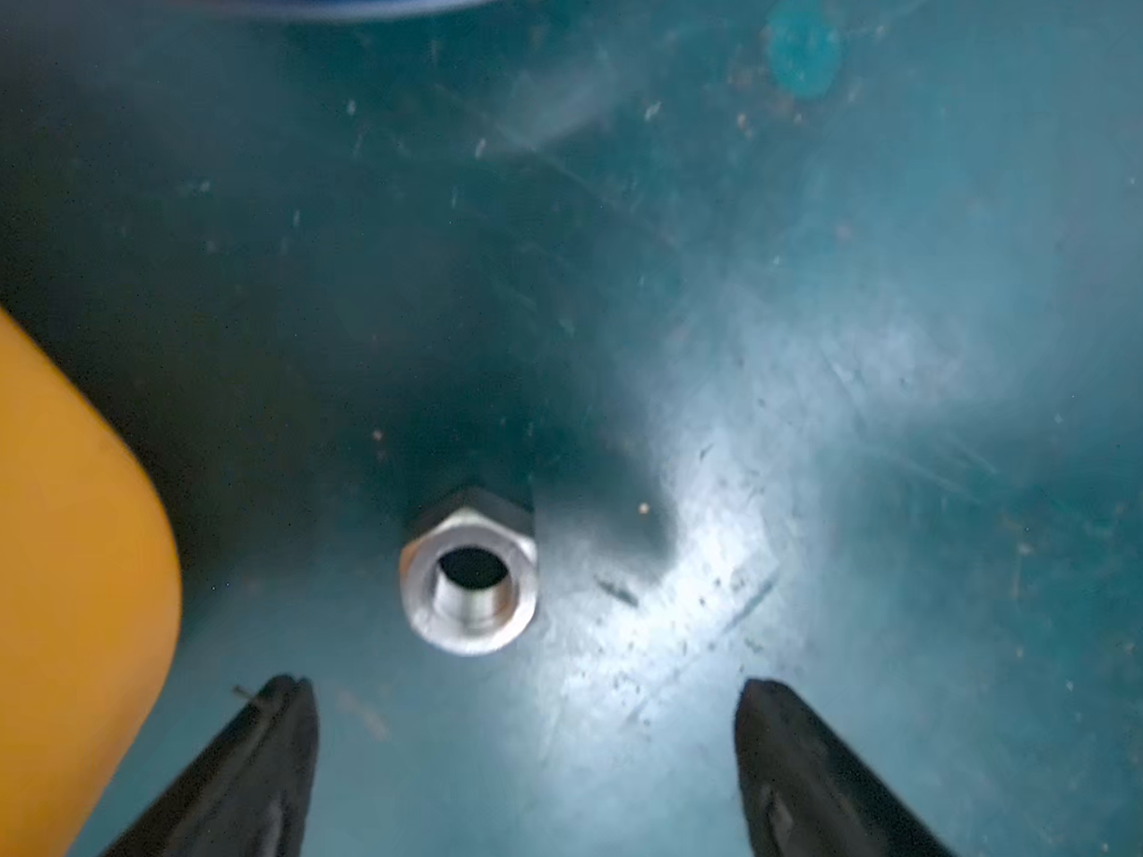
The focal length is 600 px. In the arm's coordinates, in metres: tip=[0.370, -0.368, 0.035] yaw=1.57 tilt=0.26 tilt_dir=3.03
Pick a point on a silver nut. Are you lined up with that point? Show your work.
Silver nut: pixel (467, 561)
Spot straight below the gripper: (524, 630)
Error right in the picture: about -0.011 m
Error up in the picture: about 0.016 m
Picture right, in the arm's axes = (cos(yaw), sin(yaw)) = (cos(1.57), sin(1.57)) = (0.001, 1.000)
Picture up, in the arm's axes = (-sin(yaw), cos(yaw)) = (-1.000, 0.001)
Move = error right * picture right + error up * picture up = -0.011 * (0.001, 1.000) + 0.016 * (-1.000, 0.001) = (-0.016, -0.011) m
Goal = tip + move = (0.370, -0.368) + (-0.016, -0.011) = (0.354, -0.379) m
Length of the move = sqrt((-0.016)^2 + (-0.011)^2) = 0.019 m
Lined up (within 0.02 m)? 0.019 < 0.02, so yes
